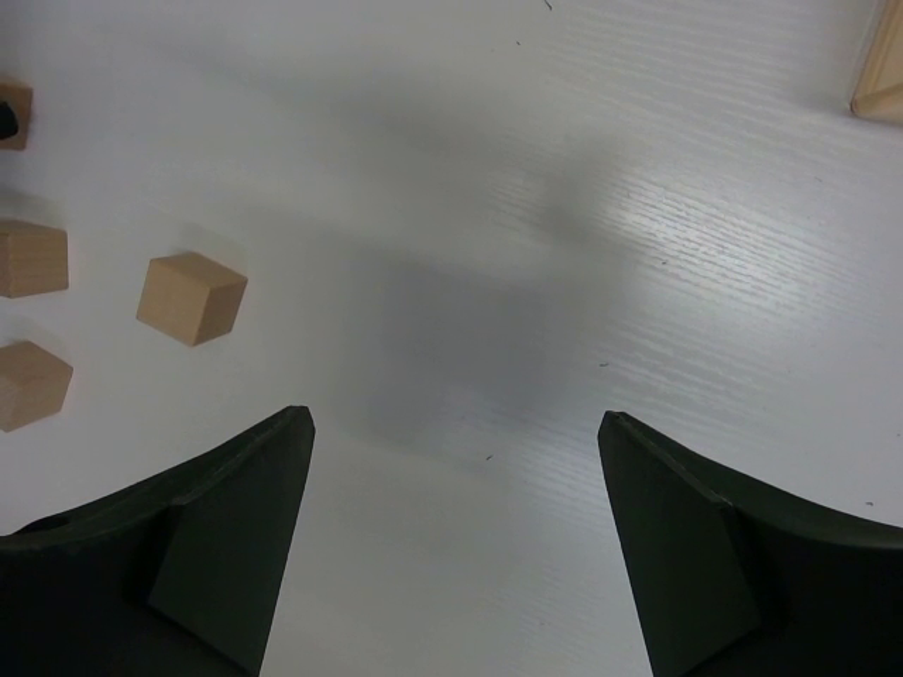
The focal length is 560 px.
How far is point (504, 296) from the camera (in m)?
0.237
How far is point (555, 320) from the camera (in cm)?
23.6
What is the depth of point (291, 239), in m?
0.249
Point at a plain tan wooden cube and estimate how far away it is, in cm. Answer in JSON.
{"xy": [192, 295], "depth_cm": 23.3}
